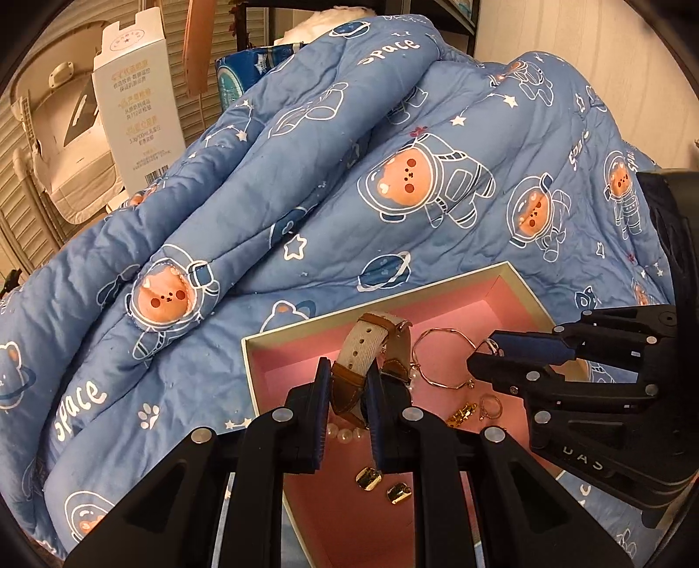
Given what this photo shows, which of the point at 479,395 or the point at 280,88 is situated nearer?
the point at 479,395

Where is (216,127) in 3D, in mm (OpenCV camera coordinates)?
(-141, -176, 217)

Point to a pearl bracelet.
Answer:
(344, 433)

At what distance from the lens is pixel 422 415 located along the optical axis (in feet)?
0.251

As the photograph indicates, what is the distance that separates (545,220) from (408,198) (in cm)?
16.0

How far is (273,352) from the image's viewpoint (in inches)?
6.19

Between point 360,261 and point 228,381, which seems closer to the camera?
point 228,381

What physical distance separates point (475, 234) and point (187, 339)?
0.854 ft

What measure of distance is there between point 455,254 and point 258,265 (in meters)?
0.173

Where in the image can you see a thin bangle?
(441, 356)

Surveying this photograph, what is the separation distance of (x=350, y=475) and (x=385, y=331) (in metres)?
0.096

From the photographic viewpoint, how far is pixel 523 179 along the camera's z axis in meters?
0.196

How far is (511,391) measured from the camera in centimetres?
11.1

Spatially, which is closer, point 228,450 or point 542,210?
point 228,450

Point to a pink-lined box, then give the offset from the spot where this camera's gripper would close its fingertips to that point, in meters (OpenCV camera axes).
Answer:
[516,301], offset (0.133, -0.029, 0.054)

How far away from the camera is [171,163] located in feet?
1.008

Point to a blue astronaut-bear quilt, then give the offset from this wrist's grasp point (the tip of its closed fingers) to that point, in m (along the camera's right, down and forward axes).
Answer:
(305, 196), offset (-0.032, -0.107, 0.059)

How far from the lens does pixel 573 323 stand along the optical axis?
119 mm

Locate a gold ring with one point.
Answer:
[490,406]

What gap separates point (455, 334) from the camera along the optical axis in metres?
0.199

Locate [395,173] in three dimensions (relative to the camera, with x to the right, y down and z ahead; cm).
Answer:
(3.5, -9.1, 18.6)

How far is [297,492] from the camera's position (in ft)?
0.407

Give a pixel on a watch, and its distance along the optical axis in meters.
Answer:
(365, 349), 0.111 meters
